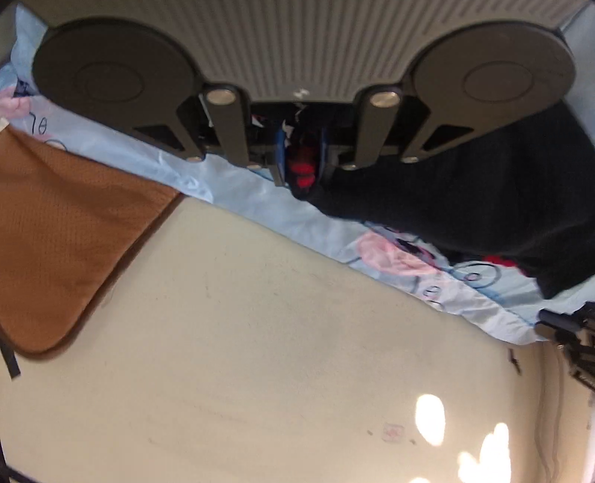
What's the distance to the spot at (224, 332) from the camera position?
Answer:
Around 275mm
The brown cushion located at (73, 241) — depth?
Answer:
Around 218mm
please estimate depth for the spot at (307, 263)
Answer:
Around 360mm
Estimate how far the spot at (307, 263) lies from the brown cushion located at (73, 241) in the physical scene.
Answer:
Around 286mm
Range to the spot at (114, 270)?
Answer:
Around 246mm
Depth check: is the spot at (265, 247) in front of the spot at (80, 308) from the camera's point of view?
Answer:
No
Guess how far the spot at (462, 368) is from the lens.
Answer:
Around 384mm
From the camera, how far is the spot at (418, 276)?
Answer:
Around 358mm
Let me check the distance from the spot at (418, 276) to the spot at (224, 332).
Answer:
Around 262mm
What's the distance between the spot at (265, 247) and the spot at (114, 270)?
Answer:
Around 185mm
